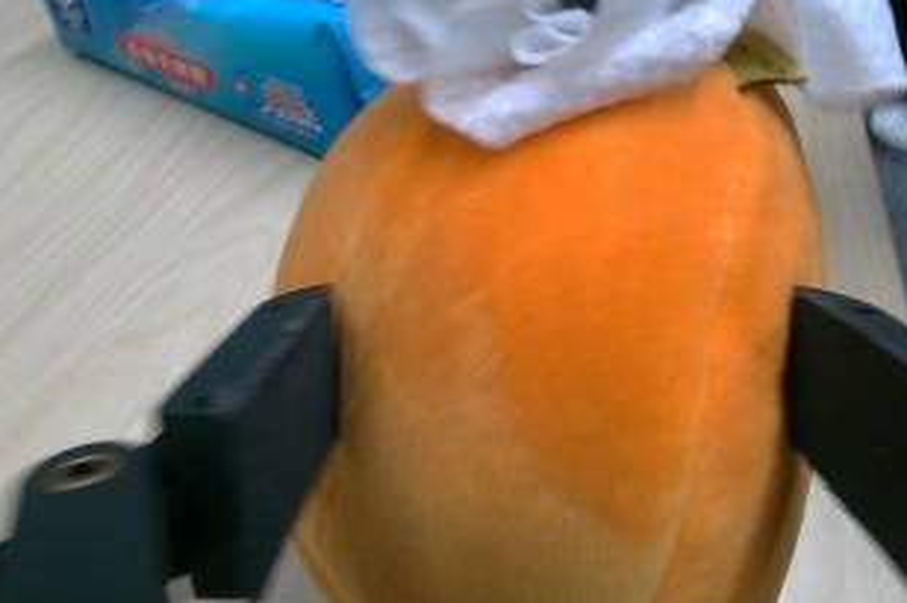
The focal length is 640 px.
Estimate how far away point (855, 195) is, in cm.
27.0
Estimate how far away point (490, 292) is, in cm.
7.9
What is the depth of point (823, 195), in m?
0.27
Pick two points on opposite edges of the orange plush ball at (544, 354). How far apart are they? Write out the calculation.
Physical size ≈ 6.1 cm
Opposite edges: (342, 361), (784, 347)
Apparent size = √((784 - 342)² + (361 - 347)²) = 442 px
